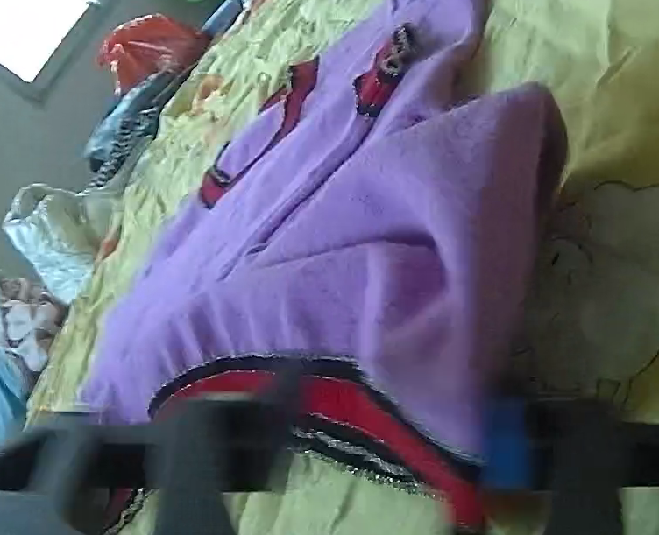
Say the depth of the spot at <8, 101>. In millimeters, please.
2320 millimeters
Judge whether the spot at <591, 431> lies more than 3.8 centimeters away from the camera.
Yes
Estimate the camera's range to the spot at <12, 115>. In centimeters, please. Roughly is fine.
232 centimeters
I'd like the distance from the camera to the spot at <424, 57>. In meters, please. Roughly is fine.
0.33 meters
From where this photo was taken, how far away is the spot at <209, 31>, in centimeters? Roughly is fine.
177 centimeters
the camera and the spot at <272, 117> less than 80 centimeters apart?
Yes
